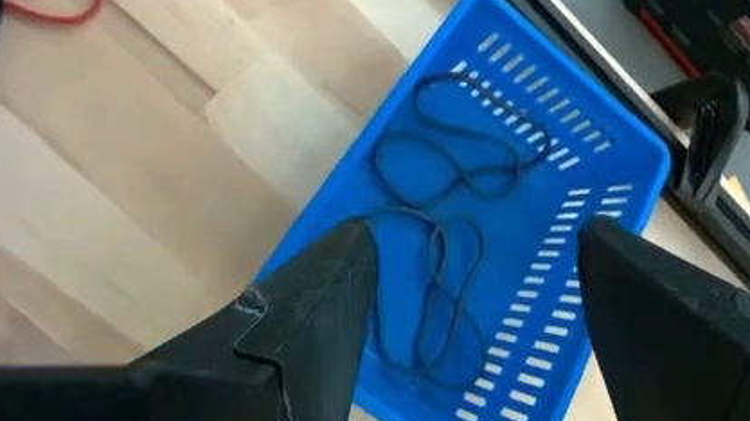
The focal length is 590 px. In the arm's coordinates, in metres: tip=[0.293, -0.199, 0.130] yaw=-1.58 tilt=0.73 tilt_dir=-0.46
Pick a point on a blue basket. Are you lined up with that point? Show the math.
Blue basket: at (542, 186)
Spot straight below the gripper: (330, 280)
Offset right in the picture: about 0.101 m
Offset up in the picture: about 0.047 m
Picture right, in the arm's axes = (cos(yaw), sin(yaw)) = (cos(-1.58), sin(-1.58)) = (-0.009, -1.000)
Picture up, in the arm's axes = (-sin(yaw), cos(yaw)) = (1.000, -0.009)
Move = offset right * picture right + offset up * picture up = 0.101 * (-0.009, -1.000) + 0.047 * (1.000, -0.009) = (0.046, -0.101) m
Target = tip + move = (0.293, -0.199) + (0.046, -0.101) = (0.339, -0.300) m
Length of the move = sqrt(0.046^2 + (-0.101)^2) = 0.111 m
Lined up (within 0.02 m)? 0.111 >= 0.02, so no
